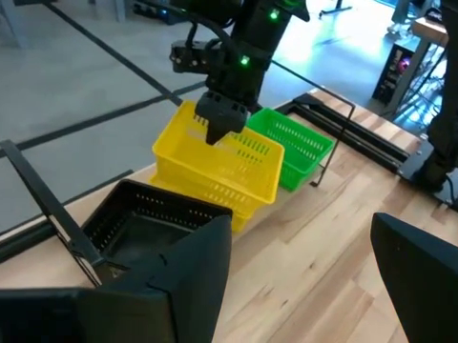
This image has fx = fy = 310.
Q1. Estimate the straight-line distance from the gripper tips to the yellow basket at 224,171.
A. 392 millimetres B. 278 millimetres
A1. A

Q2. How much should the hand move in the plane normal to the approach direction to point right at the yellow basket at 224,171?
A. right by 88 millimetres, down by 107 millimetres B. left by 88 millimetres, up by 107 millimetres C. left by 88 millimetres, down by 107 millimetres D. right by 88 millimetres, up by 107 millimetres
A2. C

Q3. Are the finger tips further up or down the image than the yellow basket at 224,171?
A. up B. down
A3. B

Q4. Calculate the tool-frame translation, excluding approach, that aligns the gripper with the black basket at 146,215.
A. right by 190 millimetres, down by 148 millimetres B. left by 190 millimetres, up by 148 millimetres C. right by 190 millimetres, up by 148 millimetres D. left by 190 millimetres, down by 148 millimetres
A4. D

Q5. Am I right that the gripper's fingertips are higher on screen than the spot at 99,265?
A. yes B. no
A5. A

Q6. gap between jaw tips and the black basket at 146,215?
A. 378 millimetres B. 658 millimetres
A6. A

